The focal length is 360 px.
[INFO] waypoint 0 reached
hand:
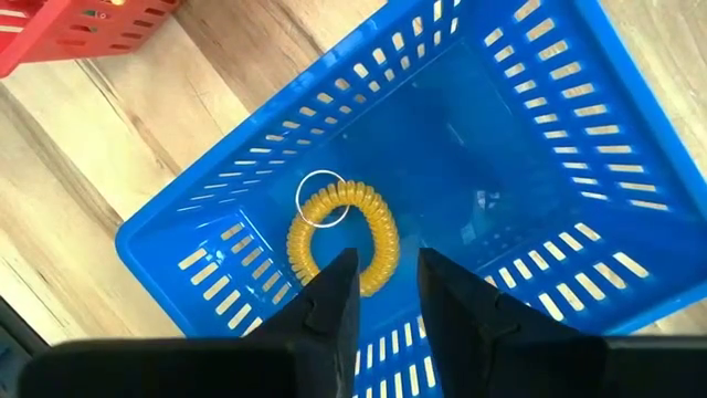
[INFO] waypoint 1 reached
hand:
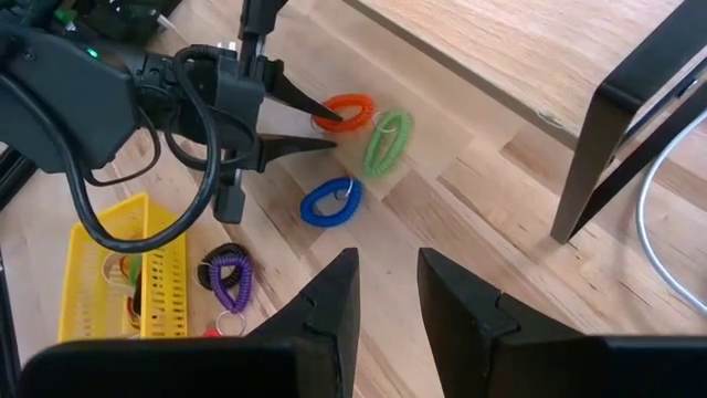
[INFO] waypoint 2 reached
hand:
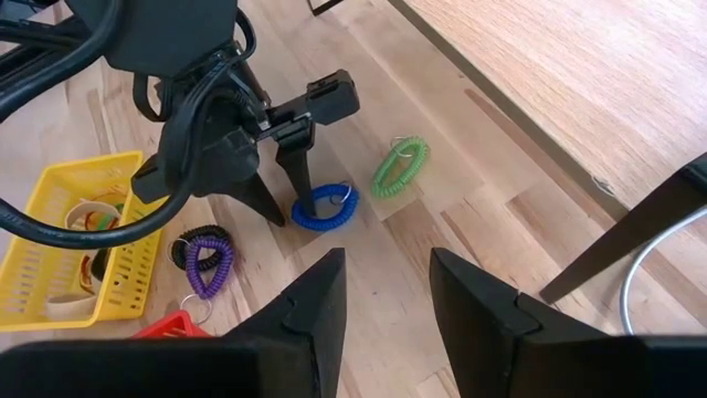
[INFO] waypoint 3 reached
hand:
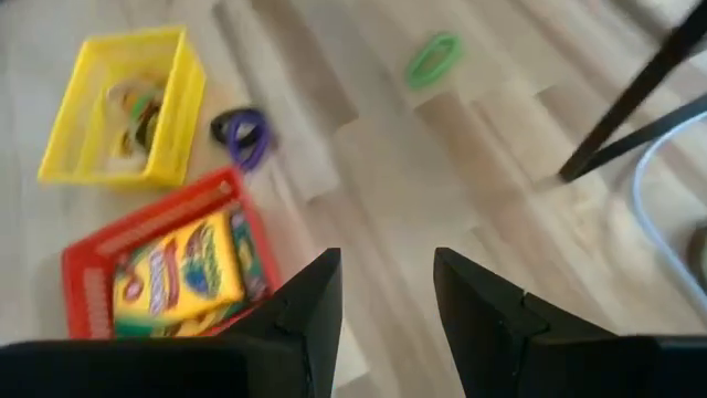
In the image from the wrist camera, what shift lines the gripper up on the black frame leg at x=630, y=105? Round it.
Right 13 centimeters; up 4 centimeters.
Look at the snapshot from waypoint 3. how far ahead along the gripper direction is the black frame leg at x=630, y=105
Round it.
Approximately 9 centimeters.
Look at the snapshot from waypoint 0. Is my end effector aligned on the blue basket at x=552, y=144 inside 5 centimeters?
Nope.
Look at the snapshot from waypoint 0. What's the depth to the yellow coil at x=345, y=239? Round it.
Approximately 16 centimeters.
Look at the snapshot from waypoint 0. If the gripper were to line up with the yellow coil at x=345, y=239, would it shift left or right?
Left.
